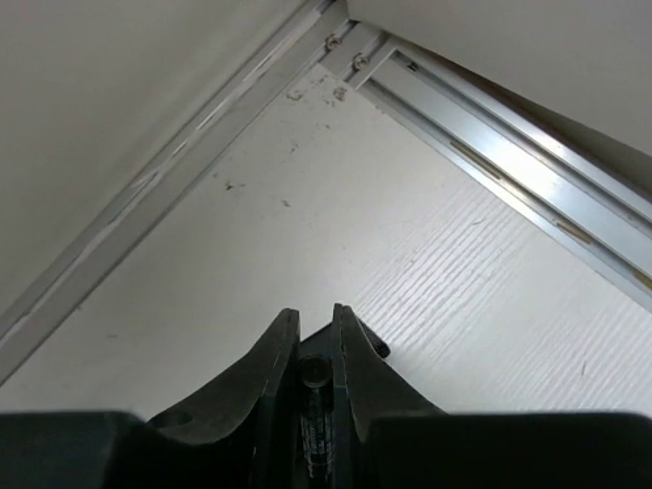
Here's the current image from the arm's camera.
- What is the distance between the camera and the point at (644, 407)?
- 0.274 metres.
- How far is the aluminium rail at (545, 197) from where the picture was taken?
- 0.332 metres.
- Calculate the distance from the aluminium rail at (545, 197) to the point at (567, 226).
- 0.024 metres.
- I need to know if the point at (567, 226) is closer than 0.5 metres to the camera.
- Yes.
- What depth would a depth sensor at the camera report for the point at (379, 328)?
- 0.317 metres.
